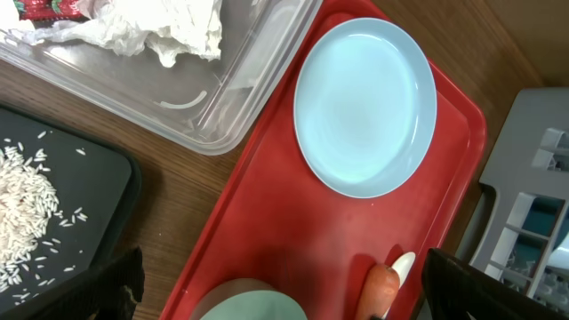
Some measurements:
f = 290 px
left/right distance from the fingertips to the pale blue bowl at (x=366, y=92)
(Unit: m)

0.090 to the right

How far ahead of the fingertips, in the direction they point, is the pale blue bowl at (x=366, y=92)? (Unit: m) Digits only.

0.247

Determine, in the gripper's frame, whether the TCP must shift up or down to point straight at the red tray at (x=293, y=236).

down

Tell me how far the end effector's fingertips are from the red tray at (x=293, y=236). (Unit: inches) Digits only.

8.5

